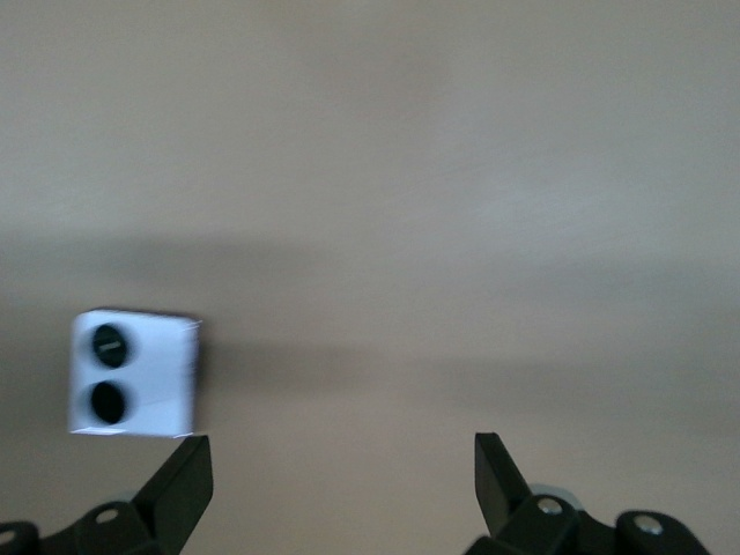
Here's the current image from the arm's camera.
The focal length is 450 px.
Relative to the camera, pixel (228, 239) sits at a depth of 31.1cm.
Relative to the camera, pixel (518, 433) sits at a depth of 33.4cm.
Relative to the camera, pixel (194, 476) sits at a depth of 13.5cm.
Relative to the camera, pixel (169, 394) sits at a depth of 30.7cm.
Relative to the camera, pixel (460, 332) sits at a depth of 32.4cm.
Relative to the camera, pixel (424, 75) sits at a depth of 30.4cm.
